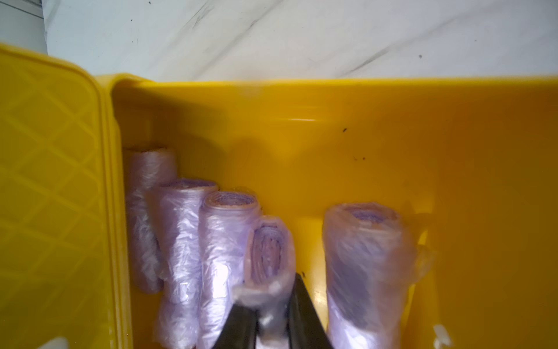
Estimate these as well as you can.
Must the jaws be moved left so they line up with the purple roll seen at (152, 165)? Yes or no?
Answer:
yes
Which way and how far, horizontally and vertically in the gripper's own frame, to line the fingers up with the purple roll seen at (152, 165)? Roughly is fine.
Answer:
left 0.07 m, up 0.04 m
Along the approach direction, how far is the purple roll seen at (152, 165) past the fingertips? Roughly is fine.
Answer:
0.04 m
